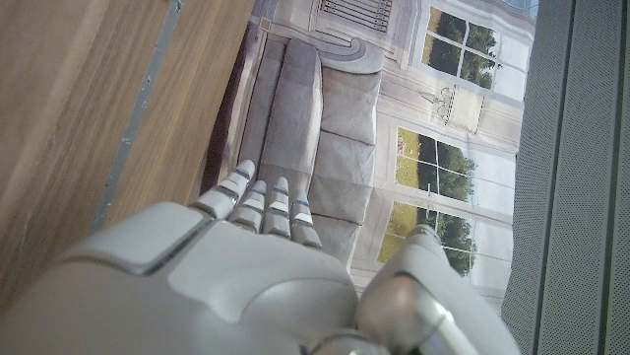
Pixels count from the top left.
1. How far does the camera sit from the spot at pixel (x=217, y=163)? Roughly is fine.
513 mm
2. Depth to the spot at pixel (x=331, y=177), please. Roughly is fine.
547 mm
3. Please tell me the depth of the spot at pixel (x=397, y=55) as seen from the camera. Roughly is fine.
636 mm
